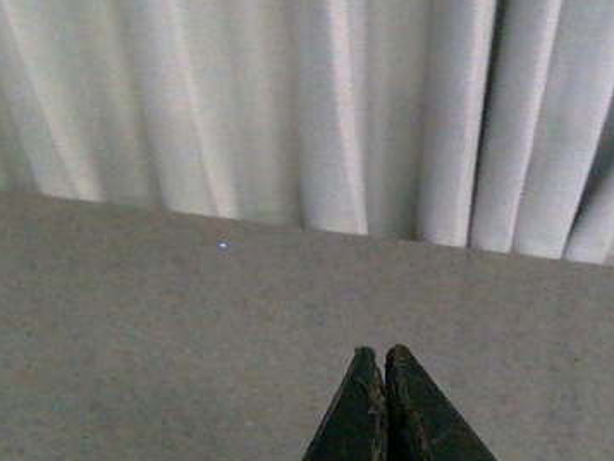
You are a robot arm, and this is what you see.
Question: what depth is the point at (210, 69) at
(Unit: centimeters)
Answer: Its depth is about 54.6 centimeters.

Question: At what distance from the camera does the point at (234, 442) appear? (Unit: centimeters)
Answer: I'd say 41.1 centimeters.

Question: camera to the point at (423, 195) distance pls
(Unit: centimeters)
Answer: Its depth is about 56.1 centimeters.

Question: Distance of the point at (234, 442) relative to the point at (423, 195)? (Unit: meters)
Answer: They're about 0.257 meters apart.

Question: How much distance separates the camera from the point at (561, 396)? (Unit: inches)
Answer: The point at (561, 396) sits about 16.8 inches away.

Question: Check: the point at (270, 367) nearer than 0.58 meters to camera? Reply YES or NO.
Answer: YES.

